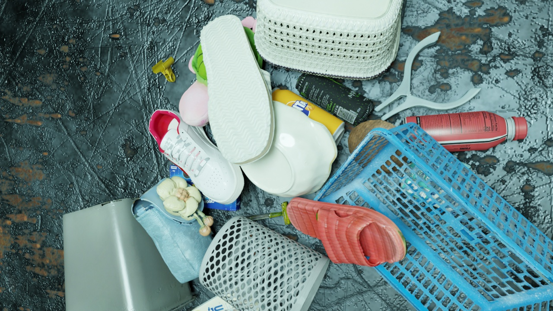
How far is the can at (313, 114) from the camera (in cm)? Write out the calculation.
Opposite edges: (275, 88), (343, 135)
Real span parallel to the image plane ≈ 14.6 cm
Span in pixels = sqrt((343 - 275)^2 + (135 - 88)^2) = 83 px
Focal length ≈ 400 px
Depth = focal length * real span / span in pixels = 400 * 14.6 / 83 = 70.4 cm
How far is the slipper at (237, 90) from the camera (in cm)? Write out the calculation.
Opposite edges: (227, 15), (248, 163)
Real span parallel to the image plane ≈ 24.6 cm
Span in pixels = sqrt((248 - 227)^2 + (163 - 15)^2) = 149 px
Depth = focal length * real span / span in pixels = 400 * 24.6 / 149 = 66.0 cm
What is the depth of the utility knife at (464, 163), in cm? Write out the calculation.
Opposite edges: (410, 147), (472, 168)
Real span parallel to the image plane ≈ 10.4 cm
Span in pixels = sqrt((472 - 410)^2 + (168 - 147)^2) = 65 px
Depth = focal length * real span / span in pixels = 400 * 10.4 / 65 = 64.0 cm
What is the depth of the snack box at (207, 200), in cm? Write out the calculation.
Opposite edges: (169, 174), (239, 209)
Real span parallel to the image plane ≈ 15.7 cm
Span in pixels = sqrt((239 - 169)^2 + (209 - 174)^2) = 78 px
Depth = focal length * real span / span in pixels = 400 * 15.7 / 78 = 80.5 cm
